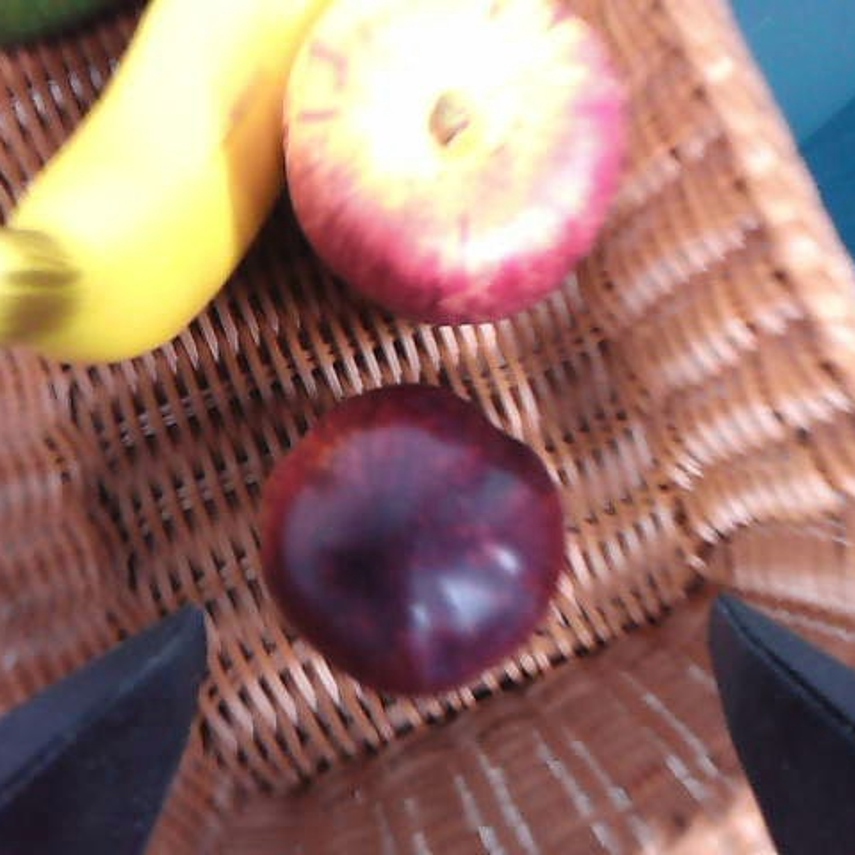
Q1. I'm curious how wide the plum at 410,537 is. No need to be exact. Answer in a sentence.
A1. The true width of the plum at 410,537 is 6 centimeters.

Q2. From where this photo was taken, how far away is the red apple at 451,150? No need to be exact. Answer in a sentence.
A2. Seen from the camera, the red apple at 451,150 lies at a depth of 15 centimeters.

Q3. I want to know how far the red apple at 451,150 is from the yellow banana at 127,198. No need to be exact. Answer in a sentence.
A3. Measured point to point, the red apple at 451,150 and the yellow banana at 127,198 are 6 centimeters apart.

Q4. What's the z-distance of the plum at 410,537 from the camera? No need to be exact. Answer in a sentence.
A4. Measured from the camera, the plum at 410,537 is 14 centimeters away.

